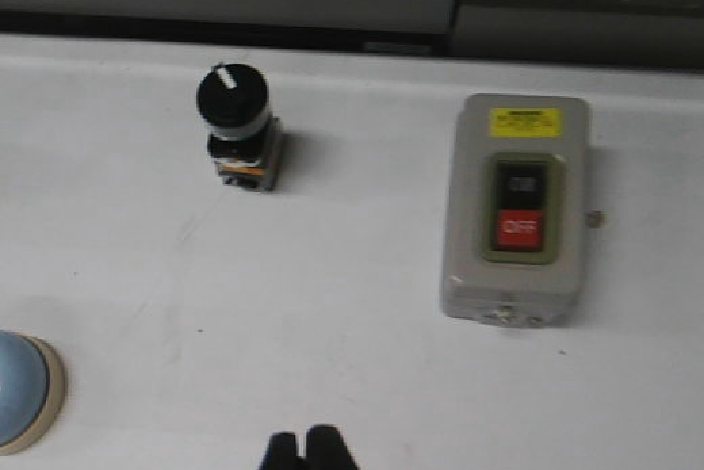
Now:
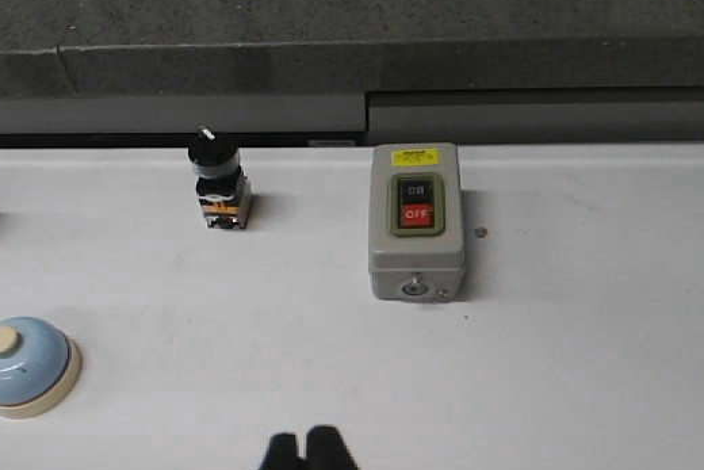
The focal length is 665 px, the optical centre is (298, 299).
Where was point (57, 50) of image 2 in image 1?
out of view
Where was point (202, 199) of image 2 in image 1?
[216, 161]
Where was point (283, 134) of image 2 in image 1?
[327, 33]
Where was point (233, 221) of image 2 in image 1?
[257, 182]
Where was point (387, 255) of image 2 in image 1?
[472, 287]
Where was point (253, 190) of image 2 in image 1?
[285, 127]
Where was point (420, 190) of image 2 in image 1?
[528, 184]
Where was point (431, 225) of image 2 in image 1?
[538, 248]
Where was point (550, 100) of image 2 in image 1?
out of view
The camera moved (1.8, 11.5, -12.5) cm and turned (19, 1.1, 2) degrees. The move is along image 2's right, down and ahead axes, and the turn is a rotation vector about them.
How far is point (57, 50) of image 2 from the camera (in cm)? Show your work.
In image 1: out of view, so can't triangulate
Depth: about 48.7 cm
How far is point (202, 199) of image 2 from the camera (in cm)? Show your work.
In image 1: (216, 161)
Lens distortion: small
Without the rotation = (216, 161) rotated by (-19, -1.1, -2) degrees = (203, 387)
Shift in y = 387 - 199 = 188 px
Pixels from centre = 387 - 299 = 88 px
Depth = (focal length * move down - pixels from centre * move ahead) / shift = (665 * 11.5 - 88 * (-12.5)) / 188 = (7647.5 - (-1100)) / 188 = 8747.5 / 188 = 46.5 cm
